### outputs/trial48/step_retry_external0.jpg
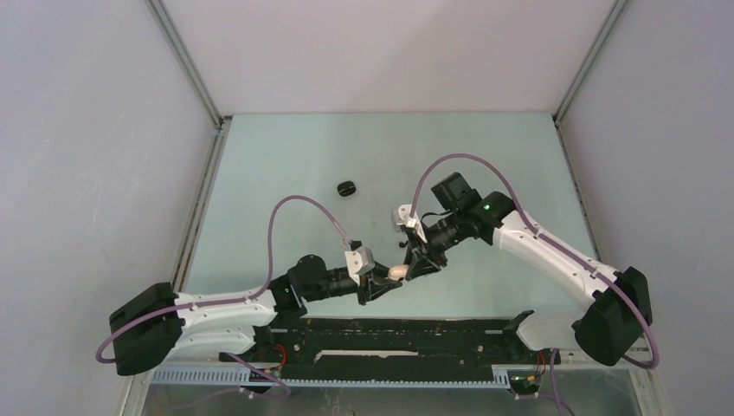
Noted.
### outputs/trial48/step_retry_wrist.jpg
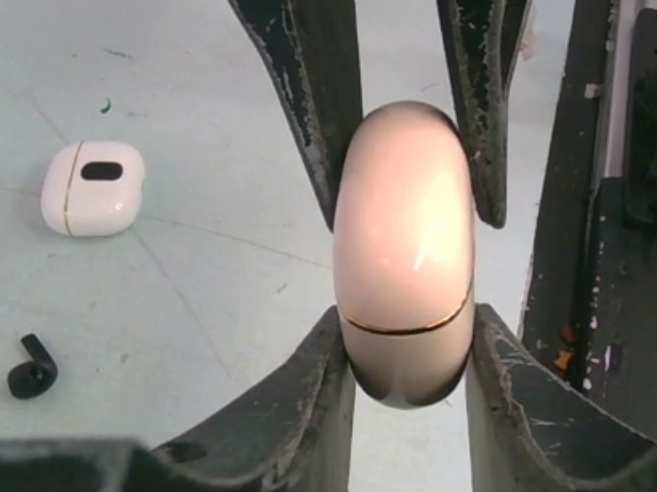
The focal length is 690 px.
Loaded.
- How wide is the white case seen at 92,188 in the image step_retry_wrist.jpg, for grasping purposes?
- Approx. 46 millimetres
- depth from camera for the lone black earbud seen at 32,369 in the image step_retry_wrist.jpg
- Approx. 285 millimetres
